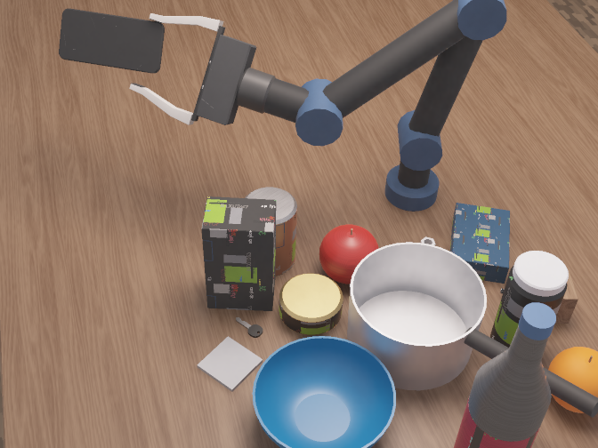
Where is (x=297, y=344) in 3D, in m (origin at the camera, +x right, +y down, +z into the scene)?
(-0.002, 0.149, 1.019)

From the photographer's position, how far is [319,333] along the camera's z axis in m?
1.089

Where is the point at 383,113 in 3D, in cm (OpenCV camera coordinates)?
(14.9, -19.4, 144.5)

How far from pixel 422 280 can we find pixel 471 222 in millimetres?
137

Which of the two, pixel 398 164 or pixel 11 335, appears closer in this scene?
pixel 11 335

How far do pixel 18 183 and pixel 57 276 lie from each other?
21.5cm

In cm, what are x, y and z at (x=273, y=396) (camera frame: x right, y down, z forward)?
(-3.1, 20.9, 100.3)

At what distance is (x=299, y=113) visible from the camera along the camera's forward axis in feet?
3.538

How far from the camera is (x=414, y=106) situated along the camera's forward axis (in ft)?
4.798

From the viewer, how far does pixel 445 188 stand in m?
1.308

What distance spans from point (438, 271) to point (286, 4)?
2.674 feet

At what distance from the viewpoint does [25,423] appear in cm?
98.9

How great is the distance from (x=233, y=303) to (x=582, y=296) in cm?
48.8

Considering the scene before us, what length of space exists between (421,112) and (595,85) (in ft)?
1.742

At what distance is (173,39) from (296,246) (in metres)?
0.595

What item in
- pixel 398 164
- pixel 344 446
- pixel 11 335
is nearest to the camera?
pixel 344 446

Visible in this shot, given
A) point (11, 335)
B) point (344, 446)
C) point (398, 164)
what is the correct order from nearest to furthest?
point (344, 446) < point (11, 335) < point (398, 164)

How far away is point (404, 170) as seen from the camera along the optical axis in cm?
123.9

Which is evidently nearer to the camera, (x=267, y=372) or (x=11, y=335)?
(x=267, y=372)

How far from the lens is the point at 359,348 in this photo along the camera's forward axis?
1013 mm

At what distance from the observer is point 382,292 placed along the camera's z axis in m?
1.140

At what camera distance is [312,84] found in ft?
3.621
